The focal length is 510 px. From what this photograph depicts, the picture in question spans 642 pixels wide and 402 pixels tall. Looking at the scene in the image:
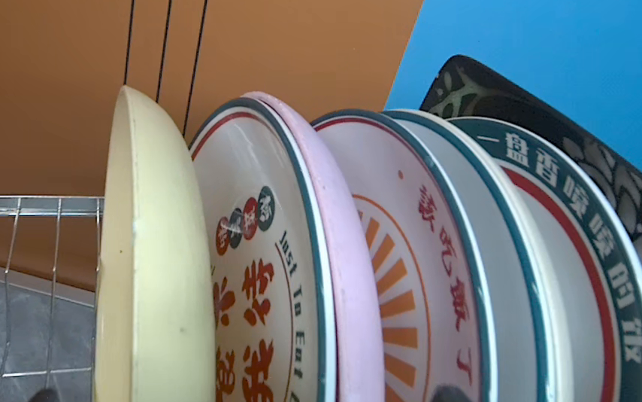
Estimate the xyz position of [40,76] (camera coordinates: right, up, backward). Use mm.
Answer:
(-311, 128, -509)

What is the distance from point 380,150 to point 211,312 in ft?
0.39

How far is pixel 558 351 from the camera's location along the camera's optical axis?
18.0 centimetres

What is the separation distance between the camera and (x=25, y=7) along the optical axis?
1.528 feet

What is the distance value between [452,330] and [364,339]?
5.7cm

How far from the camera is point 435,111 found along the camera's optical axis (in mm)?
317

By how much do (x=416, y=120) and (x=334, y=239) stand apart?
10.0 cm

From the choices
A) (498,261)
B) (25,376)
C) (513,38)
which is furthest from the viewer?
(25,376)

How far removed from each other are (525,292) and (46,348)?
576 mm

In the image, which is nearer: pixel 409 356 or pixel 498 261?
pixel 498 261

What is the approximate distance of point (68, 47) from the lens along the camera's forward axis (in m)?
0.49

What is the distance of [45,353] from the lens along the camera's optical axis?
0.58 m

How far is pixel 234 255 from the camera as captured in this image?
24.8 centimetres

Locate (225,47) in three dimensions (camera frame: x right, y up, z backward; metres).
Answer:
(-0.099, 0.148, -0.496)

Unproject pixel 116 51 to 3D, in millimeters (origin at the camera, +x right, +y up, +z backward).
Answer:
(-218, 148, -495)

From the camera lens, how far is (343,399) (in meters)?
0.14

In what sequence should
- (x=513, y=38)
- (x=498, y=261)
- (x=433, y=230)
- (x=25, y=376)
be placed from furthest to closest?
(x=25, y=376), (x=513, y=38), (x=433, y=230), (x=498, y=261)

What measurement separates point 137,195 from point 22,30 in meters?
0.46

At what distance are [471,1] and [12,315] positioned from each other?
61.3 centimetres

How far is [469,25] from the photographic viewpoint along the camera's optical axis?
1.611 ft

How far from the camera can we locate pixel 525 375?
0.579 ft

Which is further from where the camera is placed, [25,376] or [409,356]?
[25,376]
